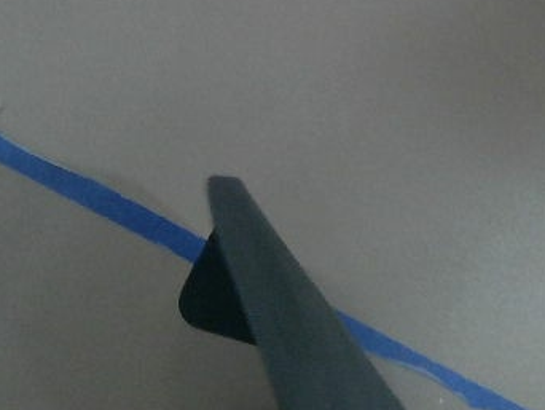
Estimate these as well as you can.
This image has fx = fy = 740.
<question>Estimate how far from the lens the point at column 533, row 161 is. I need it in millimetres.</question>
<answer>The point at column 533, row 161 sits about 312 millimetres away.</answer>
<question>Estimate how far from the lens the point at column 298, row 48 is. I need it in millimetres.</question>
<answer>The point at column 298, row 48 sits about 276 millimetres away.</answer>
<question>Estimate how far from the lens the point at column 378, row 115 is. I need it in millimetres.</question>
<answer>The point at column 378, row 115 sits about 288 millimetres away.</answer>
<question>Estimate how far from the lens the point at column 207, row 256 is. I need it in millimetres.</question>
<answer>The point at column 207, row 256 sits about 270 millimetres away.</answer>
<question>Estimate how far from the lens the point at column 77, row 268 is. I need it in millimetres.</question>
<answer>The point at column 77, row 268 sits about 256 millimetres away.</answer>
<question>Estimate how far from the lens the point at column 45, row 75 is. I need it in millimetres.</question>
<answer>The point at column 45, row 75 sits about 248 millimetres away.</answer>
